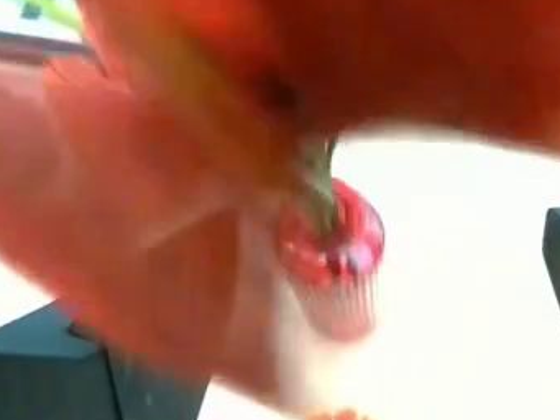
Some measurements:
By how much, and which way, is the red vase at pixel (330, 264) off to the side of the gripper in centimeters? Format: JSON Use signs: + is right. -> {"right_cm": -2.0}
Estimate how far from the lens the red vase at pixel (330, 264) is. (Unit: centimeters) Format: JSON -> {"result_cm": 21.8}
